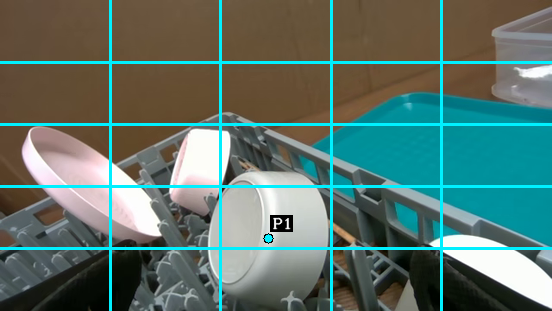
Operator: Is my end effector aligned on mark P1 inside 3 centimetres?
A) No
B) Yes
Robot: A)
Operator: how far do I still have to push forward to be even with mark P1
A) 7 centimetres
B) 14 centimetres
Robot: A)
